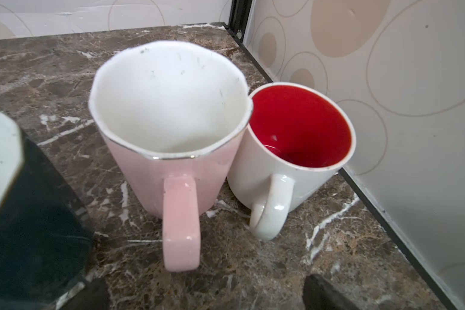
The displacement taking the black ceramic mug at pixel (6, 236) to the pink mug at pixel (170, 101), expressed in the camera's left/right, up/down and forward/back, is 4.4 cm right, 6.6 cm up and 7.0 cm forward.
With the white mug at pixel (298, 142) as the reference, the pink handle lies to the left in the picture.
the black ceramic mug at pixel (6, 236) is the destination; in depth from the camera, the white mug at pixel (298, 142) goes closer
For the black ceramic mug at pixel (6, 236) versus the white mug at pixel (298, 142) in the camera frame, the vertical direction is down.
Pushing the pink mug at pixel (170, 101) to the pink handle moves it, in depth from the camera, closer
